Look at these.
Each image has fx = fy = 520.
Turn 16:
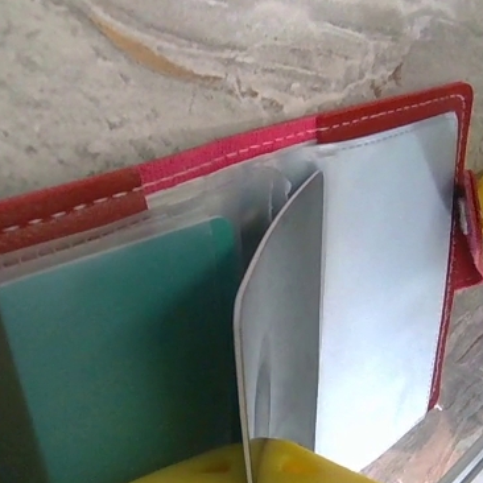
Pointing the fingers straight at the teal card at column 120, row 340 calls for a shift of 2 centimeters left and 3 centimeters up.
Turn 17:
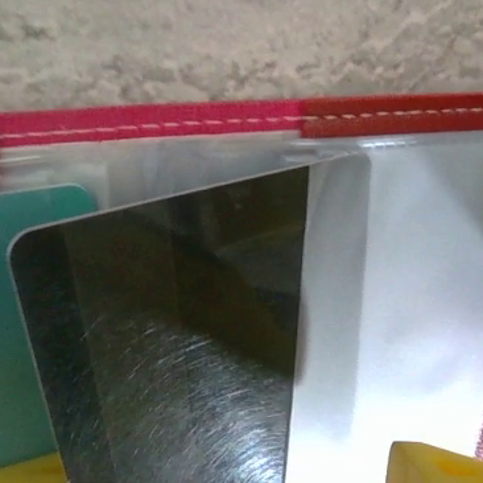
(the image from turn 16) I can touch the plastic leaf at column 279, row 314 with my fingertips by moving 1 centimeter right, 2 centimeters up and 2 centimeters forward.
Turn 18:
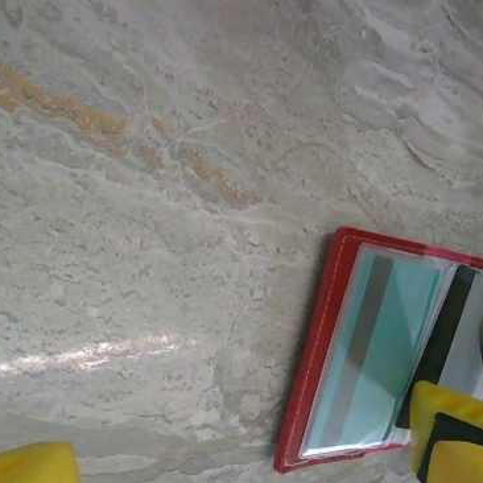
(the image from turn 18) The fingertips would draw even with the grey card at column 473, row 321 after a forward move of 16 centimeters.
